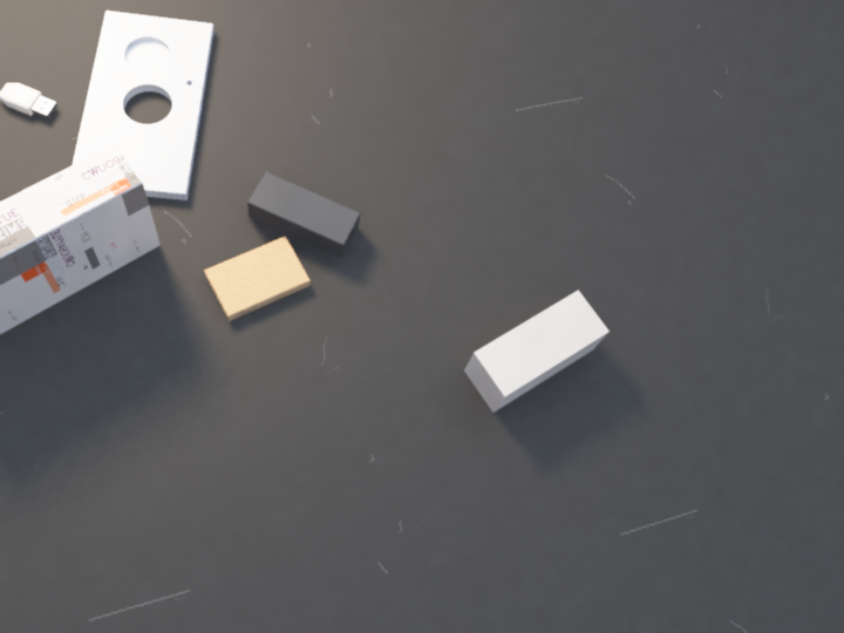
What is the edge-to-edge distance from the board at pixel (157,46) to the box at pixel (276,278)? 55 mm
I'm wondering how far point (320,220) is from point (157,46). 185 mm
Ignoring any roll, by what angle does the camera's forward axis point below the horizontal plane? 66 deg
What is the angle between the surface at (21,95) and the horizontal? 0 deg
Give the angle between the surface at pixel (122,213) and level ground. 90 deg
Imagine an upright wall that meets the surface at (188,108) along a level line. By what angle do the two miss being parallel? 90 deg
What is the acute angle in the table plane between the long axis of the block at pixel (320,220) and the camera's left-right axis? 23 deg
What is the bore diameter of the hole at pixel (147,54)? 32 mm
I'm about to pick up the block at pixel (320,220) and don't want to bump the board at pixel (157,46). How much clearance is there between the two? 42 mm
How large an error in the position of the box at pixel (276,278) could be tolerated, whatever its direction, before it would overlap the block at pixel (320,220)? 5 mm
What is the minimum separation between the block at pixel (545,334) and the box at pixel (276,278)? 115 mm
